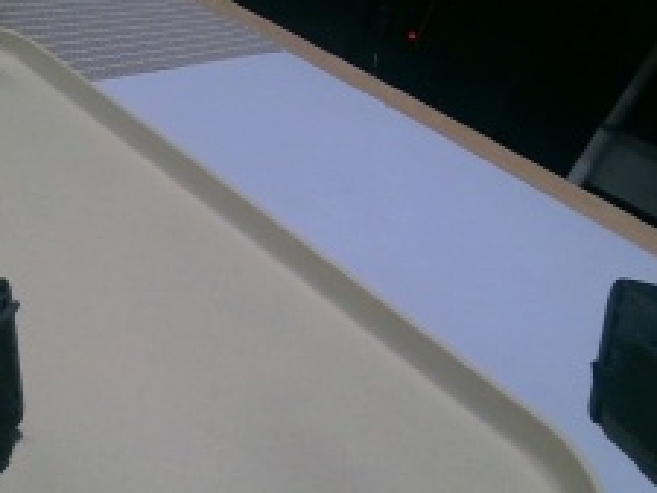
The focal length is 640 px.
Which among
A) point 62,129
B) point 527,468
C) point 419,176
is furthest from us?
point 419,176

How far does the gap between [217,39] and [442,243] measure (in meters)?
0.253

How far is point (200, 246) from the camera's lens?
25.8 cm

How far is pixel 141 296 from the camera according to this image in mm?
224

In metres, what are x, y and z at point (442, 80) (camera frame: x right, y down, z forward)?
(0.299, -0.448, 1.771)

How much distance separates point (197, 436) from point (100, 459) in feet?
0.096

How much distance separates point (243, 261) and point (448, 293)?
9.7 cm

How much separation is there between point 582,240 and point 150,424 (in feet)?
0.935

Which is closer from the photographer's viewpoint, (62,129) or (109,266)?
(109,266)

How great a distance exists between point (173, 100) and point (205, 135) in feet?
0.131

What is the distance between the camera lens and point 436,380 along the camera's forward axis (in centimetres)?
23.7

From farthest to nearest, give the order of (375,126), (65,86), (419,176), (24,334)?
(375,126) > (419,176) > (65,86) > (24,334)

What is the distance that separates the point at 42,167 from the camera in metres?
0.266

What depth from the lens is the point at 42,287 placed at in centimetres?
21.1

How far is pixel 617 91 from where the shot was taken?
1574 millimetres

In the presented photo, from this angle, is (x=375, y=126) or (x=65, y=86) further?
(x=375, y=126)

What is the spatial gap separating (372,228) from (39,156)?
0.161 meters

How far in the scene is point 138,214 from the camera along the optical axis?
262 millimetres

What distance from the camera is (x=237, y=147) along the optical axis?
344 millimetres

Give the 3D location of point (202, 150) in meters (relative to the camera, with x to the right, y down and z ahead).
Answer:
(-0.067, -0.051, 0.330)

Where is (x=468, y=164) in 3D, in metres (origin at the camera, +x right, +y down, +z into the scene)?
(0.088, -0.052, 0.423)

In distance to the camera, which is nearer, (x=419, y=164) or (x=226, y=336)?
(x=226, y=336)

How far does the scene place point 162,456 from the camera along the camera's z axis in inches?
6.96
